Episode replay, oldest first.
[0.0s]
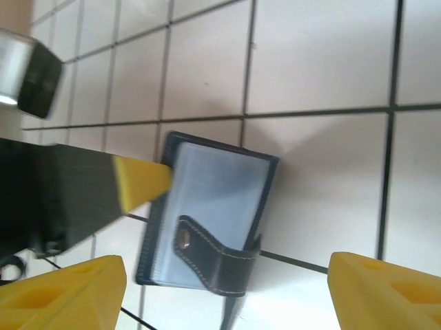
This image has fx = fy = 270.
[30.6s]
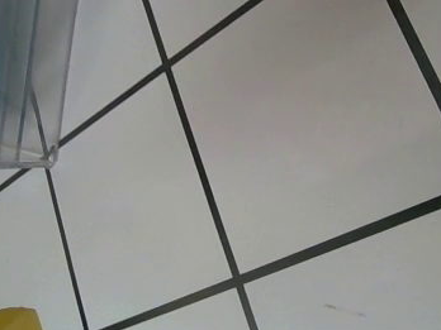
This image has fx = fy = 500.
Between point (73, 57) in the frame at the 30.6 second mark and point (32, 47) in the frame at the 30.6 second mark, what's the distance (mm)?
26 mm
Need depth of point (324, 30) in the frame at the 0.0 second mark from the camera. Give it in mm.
180 mm
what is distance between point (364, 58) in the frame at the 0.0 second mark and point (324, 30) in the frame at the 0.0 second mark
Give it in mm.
34 mm
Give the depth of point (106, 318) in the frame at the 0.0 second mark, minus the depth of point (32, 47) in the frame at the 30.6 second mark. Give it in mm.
-167 mm
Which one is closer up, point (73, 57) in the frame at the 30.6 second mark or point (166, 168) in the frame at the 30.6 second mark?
point (166, 168) in the frame at the 30.6 second mark
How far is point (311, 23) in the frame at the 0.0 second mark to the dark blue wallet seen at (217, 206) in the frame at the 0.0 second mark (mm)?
142 mm
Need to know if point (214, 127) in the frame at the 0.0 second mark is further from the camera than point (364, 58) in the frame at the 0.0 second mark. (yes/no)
yes
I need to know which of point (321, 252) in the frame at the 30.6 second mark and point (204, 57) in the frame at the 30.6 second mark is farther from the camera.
point (204, 57) in the frame at the 30.6 second mark
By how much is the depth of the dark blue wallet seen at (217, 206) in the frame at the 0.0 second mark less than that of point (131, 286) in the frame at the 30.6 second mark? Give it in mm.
56 mm
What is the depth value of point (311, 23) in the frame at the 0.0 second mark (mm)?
186 mm
